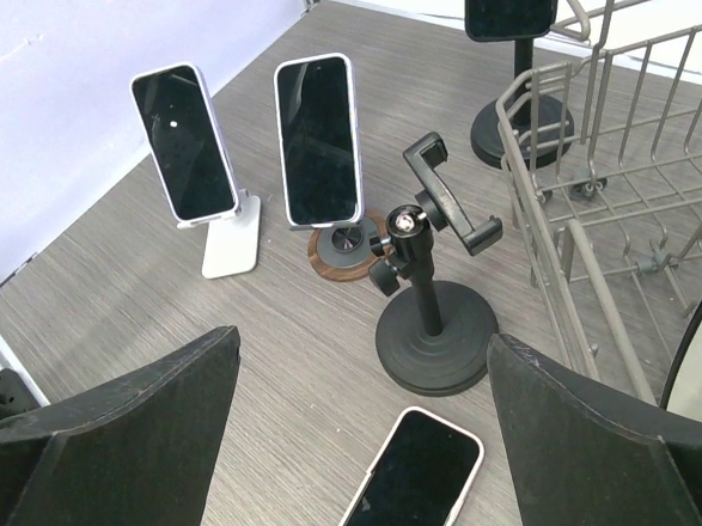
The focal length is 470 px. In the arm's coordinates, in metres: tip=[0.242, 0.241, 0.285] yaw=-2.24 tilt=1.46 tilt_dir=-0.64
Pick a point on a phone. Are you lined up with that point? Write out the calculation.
Phone: pixel (396, 525)
Going straight down, the gripper lands at: (448, 487)
Offset right in the image: about -0.041 m
Offset up in the image: about -0.025 m
Image right, in the arm's axes = (cos(yaw), sin(yaw)) = (cos(-2.24), sin(-2.24)) = (-0.620, -0.784)
Image up, in the arm's axes = (-sin(yaw), cos(yaw)) = (0.784, -0.620)
Move = offset right * image right + offset up * image up = -0.041 * (-0.620, -0.784) + (-0.025) * (0.784, -0.620) = (0.006, 0.048) m
Goal = tip + move = (0.242, 0.241) + (0.006, 0.048) = (0.248, 0.289) m
Length of the move = sqrt(0.006^2 + 0.048^2) = 0.048 m
Lined up (within 0.02 m)? 0.048 >= 0.02, so no
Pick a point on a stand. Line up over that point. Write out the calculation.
Stand: pixel (483, 136)
Going straight down, the gripper lands at: (448, 487)
Offset right in the image: about 0.073 m
Offset up in the image: about 0.364 m
Image right, in the arm's axes = (cos(yaw), sin(yaw)) = (cos(-2.24), sin(-2.24)) = (-0.620, -0.784)
Image up, in the arm's axes = (-sin(yaw), cos(yaw)) = (0.784, -0.620)
Move = offset right * image right + offset up * image up = 0.073 * (-0.620, -0.784) + 0.364 * (0.784, -0.620) = (0.240, -0.283) m
Goal = tip + move = (0.242, 0.241) + (0.240, -0.283) = (0.482, -0.042) m
Length of the move = sqrt(0.240^2 + (-0.283)^2) = 0.371 m
Lined up before moving (within 0.02 m)? 0.371 >= 0.02, so no
